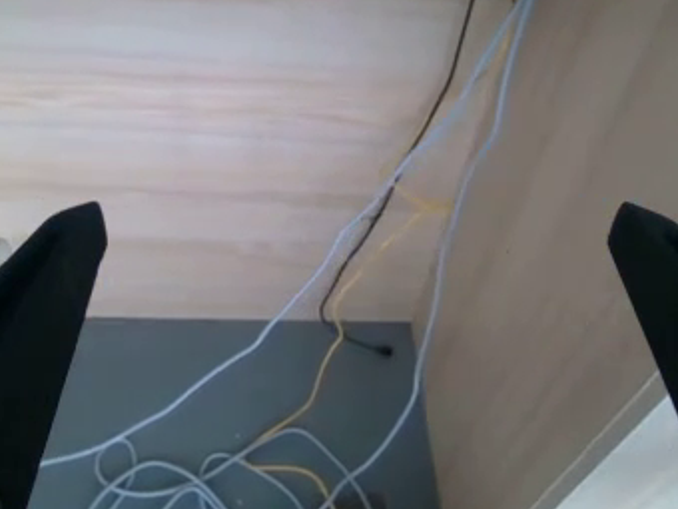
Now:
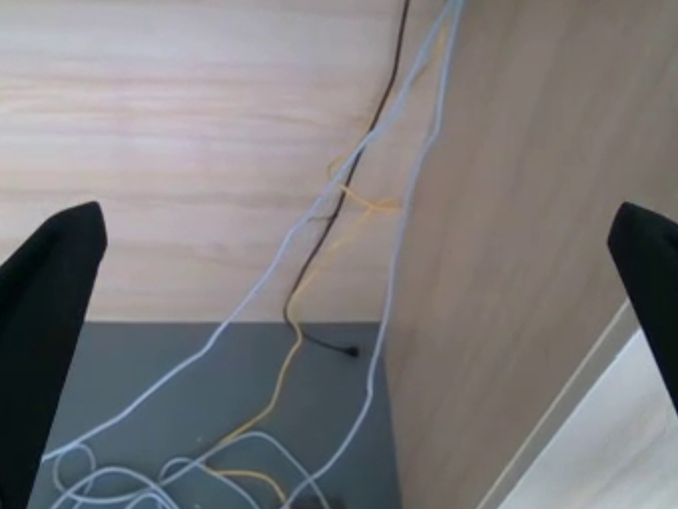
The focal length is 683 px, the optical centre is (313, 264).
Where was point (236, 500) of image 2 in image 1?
[277, 495]
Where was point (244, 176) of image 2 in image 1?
[293, 175]
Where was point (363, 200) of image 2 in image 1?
[418, 201]
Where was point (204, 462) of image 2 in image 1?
[244, 457]
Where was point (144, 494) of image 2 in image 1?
[187, 488]
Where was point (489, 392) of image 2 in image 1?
[551, 389]
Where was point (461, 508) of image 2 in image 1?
[516, 503]
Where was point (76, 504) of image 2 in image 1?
[119, 497]
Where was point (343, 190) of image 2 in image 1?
[391, 190]
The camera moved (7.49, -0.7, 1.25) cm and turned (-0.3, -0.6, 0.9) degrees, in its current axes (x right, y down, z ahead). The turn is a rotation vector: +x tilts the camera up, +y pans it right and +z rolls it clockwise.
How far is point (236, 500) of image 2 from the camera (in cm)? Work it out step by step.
Same point in image 1: (277, 495)
Lens distortion: small
Corrected for the turn = (277, 495) rotated by (0.3, 0.6, -0.9) degrees = (288, 491)
Parallax in x = 288 − 236 = 52 px
Pixels from centre = 288 − 313 = -25 px
Depth = (focal length × move right − pixels from centre × move ahead) ÷ parallax = (683 × 7.49 − (-25) × 1.25) ÷ 52 = (5115.67 − (-31.25)) ÷ 52 = 5146.92 ÷ 52 = 99.0 cm
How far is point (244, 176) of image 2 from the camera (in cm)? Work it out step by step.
Same point in image 1: (293, 175)
Lens distortion: small
Corrected for the turn = (293, 175) rotated by (0.3, 0.6, -0.9) degrees = (299, 172)
Parallax in x = 299 − 244 = 55 px
Pixels from centre = 299 − 313 = -14 px
Depth = (focal length × move right − pixels from centre × move ahead) ÷ parallax = (683 × 7.49 − (-14) × 1.25) ÷ 55 = (5115.67 − (-17.5)) ÷ 55 = 5133.17 ÷ 55 = 93.3 cm
